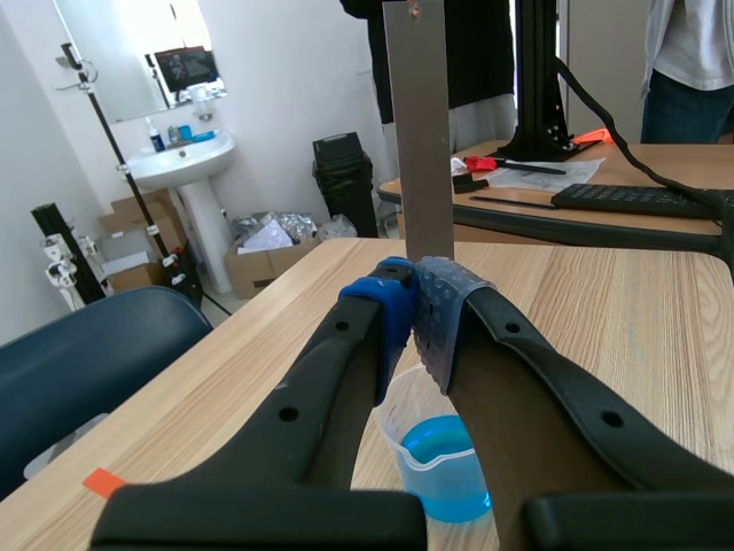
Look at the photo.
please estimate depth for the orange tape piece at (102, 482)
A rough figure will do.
16 inches
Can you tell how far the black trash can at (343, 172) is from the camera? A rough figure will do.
97 inches
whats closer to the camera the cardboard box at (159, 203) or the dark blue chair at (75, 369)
the dark blue chair
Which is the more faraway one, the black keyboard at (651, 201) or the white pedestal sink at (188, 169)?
the white pedestal sink
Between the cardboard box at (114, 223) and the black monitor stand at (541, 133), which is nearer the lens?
the black monitor stand
